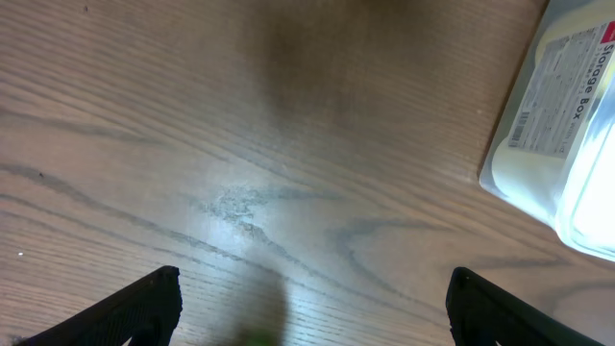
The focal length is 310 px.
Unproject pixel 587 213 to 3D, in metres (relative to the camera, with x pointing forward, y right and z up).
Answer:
(0.165, 0.148, -0.021)

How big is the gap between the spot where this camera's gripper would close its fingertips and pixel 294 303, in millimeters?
193

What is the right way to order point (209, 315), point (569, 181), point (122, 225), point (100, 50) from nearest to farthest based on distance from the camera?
point (569, 181) → point (100, 50) → point (122, 225) → point (209, 315)

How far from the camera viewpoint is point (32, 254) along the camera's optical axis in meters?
0.249

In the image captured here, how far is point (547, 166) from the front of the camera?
0.183m

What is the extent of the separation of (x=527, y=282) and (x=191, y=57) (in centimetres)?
34.3

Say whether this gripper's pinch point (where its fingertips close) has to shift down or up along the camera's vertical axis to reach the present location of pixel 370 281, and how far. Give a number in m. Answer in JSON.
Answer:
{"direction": "down", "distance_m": 0.060}

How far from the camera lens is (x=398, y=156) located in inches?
9.87

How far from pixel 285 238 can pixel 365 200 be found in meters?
0.073

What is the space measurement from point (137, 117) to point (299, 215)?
0.473 ft

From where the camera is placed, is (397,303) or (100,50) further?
(397,303)

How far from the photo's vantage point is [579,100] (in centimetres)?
17.3

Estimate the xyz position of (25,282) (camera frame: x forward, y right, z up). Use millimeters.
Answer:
(253, -233, -89)

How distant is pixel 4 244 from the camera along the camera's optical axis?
9.68 inches

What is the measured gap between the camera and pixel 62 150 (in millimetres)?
234

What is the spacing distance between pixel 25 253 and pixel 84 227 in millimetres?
53

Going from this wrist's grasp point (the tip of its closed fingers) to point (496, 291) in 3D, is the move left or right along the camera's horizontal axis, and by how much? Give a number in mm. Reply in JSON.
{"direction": "right", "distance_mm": 47}

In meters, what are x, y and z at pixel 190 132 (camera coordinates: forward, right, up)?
(0.237, -0.090, 0.032)

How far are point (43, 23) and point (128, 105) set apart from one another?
0.248 feet

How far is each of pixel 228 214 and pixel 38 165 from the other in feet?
0.482

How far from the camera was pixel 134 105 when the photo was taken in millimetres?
231

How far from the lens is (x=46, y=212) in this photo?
9.55 inches

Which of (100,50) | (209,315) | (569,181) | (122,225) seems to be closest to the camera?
(569,181)

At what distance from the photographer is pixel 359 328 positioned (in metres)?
0.280

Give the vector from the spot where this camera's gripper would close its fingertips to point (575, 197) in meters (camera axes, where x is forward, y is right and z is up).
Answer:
(0.068, 0.142, 0.021)

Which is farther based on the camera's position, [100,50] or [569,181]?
[100,50]

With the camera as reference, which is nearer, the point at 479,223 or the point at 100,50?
the point at 100,50
